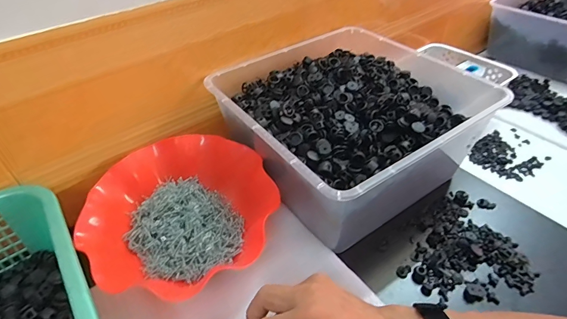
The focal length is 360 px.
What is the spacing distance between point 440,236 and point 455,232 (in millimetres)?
22

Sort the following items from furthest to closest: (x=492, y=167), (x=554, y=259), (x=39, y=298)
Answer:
(x=492, y=167) > (x=554, y=259) > (x=39, y=298)

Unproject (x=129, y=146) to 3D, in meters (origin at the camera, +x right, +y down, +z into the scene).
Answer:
(-0.221, -0.019, 0.510)

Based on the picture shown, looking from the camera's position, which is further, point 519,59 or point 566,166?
point 519,59

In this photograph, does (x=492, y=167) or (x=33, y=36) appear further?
(x=492, y=167)

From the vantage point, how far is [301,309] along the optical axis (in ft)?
0.94

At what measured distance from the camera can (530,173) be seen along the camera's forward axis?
2.263ft

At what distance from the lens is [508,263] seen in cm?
42.5

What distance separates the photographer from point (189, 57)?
0.48m

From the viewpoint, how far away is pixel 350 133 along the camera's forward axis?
42.9 centimetres

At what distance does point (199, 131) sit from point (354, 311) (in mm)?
348

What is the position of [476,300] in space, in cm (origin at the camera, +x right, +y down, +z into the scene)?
(21.6, 15.8, 40.2)

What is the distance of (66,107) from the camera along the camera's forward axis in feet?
1.43

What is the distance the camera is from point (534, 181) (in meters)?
0.68

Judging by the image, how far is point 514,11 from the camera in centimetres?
90.9

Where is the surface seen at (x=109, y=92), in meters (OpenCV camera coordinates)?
(-0.225, -0.087, 0.457)

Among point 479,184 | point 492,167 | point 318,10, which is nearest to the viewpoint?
point 479,184

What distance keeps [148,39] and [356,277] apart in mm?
384

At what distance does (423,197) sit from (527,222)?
0.442 feet

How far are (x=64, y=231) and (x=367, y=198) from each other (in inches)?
12.44

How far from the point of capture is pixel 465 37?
1.06 m

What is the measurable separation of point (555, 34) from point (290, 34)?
0.71 meters

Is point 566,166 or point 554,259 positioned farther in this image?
point 566,166
